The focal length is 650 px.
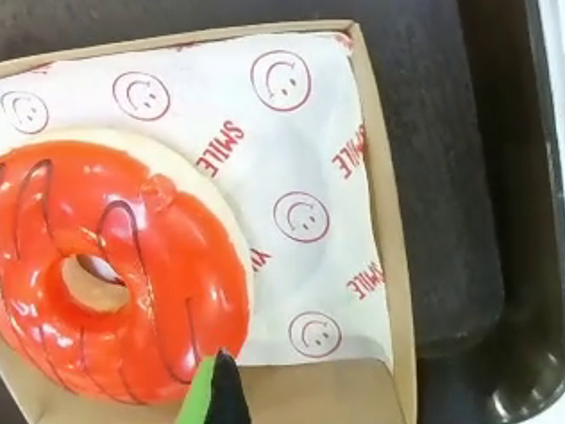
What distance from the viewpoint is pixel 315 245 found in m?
0.190

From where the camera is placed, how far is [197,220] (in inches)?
6.63

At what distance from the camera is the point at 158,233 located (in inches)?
6.62

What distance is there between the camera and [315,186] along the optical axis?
0.178m
